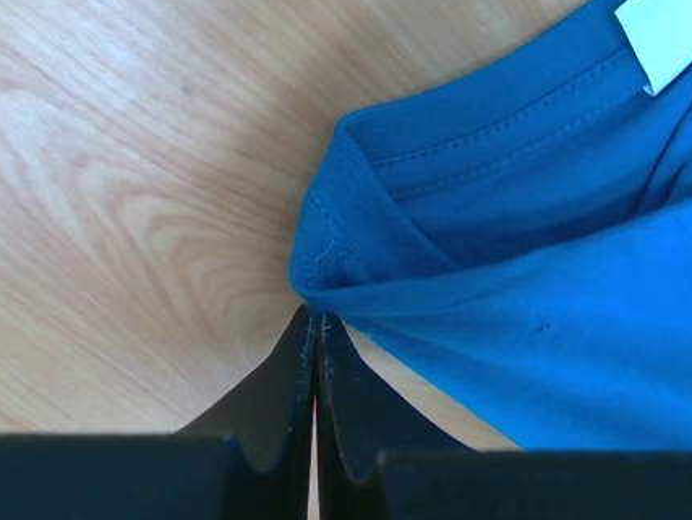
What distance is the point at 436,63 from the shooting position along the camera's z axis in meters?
0.134

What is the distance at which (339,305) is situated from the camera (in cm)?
14.4

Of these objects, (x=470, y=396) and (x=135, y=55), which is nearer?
(x=135, y=55)

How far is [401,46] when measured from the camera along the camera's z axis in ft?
0.433

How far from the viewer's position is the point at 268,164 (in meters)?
0.137

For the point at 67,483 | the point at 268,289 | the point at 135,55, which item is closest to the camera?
the point at 67,483

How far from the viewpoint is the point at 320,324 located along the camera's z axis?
136mm

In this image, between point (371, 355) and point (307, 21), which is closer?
point (307, 21)

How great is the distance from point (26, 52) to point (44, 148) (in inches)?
0.76

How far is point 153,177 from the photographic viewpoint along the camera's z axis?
0.134 meters

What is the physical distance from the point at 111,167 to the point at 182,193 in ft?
0.052

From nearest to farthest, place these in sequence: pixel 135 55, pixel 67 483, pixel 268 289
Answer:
pixel 67 483 → pixel 135 55 → pixel 268 289

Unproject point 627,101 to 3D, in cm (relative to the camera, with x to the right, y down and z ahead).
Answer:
(6.2, -3.5, 14.0)

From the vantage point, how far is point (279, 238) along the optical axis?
14.3cm

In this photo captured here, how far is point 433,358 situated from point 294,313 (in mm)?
38

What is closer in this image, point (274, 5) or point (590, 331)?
point (274, 5)

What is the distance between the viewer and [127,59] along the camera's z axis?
12.5 cm

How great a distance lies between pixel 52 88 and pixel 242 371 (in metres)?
0.077

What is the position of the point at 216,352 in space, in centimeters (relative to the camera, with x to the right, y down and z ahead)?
(-3.1, 2.2, 15.2)

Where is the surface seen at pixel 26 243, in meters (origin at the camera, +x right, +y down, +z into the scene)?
(-0.070, -0.004, 0.135)

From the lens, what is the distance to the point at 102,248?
5.45 inches

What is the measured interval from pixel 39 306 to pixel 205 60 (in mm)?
67

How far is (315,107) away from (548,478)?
0.111 meters
